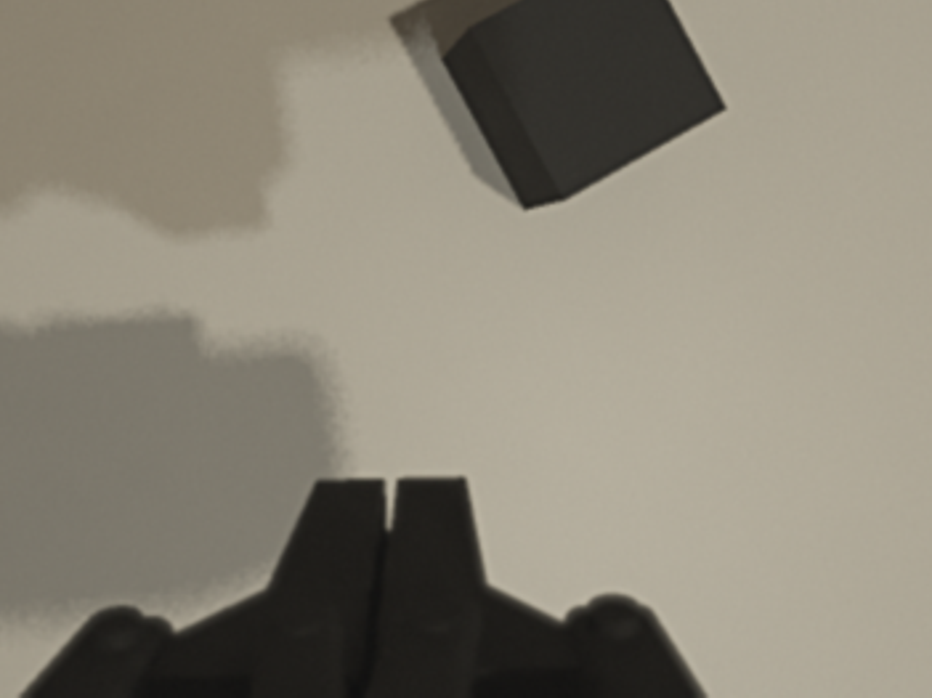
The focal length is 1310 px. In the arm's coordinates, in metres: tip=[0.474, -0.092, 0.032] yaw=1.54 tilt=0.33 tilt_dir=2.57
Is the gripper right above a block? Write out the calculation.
Block: at (582, 78)
Spot straight below the gripper: (340, 465)
Gap right in the image: about 0.037 m
Gap up in the image: about 0.063 m
Image right, in the arm's axes = (cos(yaw), sin(yaw)) = (cos(1.54), sin(1.54)) = (0.031, 1.000)
Image up, in the arm's axes = (-sin(yaw), cos(yaw)) = (-1.000, 0.031)
Move = gap right * image right + gap up * image up = 0.037 * (0.031, 1.000) + 0.063 * (-1.000, 0.031) = (-0.062, 0.039) m
Target = tip + move = (0.474, -0.092) + (-0.062, 0.039) = (0.412, -0.053) m
Length of the move = sqrt((-0.062)^2 + 0.039^2) = 0.073 m
Lined up (within 0.02 m)? 0.073 >= 0.02, so no
